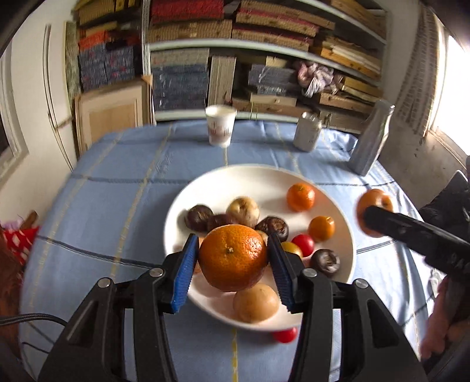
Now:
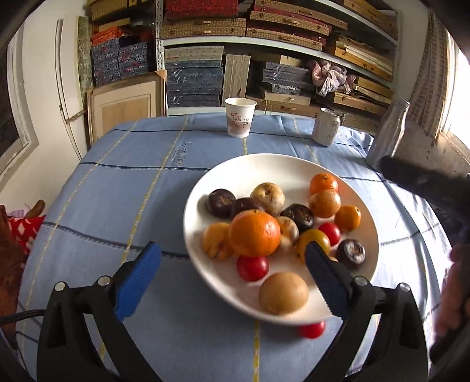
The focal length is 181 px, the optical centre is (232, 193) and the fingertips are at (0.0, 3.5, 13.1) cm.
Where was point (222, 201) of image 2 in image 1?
[200, 216]
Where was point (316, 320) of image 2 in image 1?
[288, 326]
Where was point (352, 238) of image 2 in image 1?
[326, 247]
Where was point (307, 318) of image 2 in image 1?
[279, 325]
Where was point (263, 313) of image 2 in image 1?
[236, 321]
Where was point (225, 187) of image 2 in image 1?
[203, 202]
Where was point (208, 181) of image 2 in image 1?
[187, 197]
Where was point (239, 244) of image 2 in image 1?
[212, 257]
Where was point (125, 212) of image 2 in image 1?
[113, 227]
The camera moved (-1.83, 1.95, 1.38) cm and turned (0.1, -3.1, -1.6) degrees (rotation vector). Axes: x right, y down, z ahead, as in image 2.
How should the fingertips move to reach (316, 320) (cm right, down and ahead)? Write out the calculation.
In image 1: (288, 326)
Lens distortion: too large to triangulate
Depth by eye ≈ 11.4 cm
Right of the camera ≈ 7.2 cm
Down from the camera ≈ 10.8 cm
From the fingertips = (right, down, depth) - fingertips = (7.2, 10.8, 11.4) - (0.0, 3.5, 13.1) = (7.2, 7.3, -1.7) cm
Would the fingertips close on that exact spot? no
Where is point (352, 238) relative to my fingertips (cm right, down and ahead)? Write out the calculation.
In image 1: (326, 247)
Lens distortion: too large to triangulate
Depth by eye ≈ 20.6 cm
Right of the camera ≈ 16.7 cm
Down from the camera ≈ 6.2 cm
From the fingertips = (right, down, depth) - fingertips = (16.7, 6.2, 20.6) - (0.0, 3.5, 13.1) = (16.7, 2.7, 7.5) cm
Would the fingertips close on that exact spot? no
